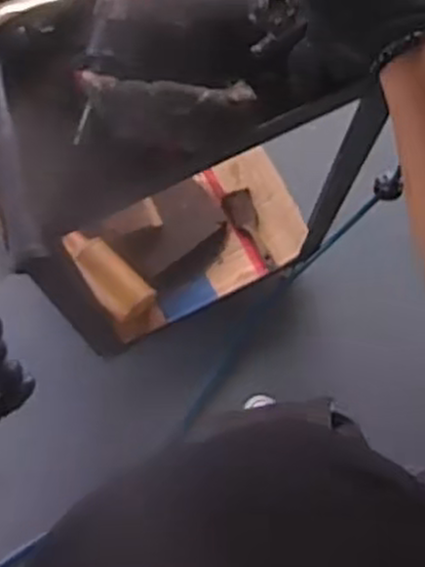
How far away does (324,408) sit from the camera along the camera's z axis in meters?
0.76

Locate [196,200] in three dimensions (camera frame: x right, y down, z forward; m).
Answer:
(-0.031, -0.159, 1.466)

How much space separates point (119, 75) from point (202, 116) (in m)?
0.11

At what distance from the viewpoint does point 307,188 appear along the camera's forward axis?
1475mm

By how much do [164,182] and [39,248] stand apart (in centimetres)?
12.9

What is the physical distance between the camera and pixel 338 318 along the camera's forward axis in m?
1.54

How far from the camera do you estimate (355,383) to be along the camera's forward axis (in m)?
1.55

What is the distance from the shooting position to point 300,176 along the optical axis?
147.4cm

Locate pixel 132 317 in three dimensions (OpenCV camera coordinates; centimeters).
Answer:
(-14.7, 5.9, 143.2)

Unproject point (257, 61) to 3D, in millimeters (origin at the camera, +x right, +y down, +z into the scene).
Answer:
(46, -225, 764)

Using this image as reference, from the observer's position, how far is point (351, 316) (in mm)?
1539

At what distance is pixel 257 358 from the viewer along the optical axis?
1557mm

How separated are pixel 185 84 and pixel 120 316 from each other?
76.3cm

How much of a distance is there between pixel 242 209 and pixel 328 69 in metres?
0.78

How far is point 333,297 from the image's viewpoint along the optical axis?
1.54 meters

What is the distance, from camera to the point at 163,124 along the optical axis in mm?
706

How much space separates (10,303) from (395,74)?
46.51 inches

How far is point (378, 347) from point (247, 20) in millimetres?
907
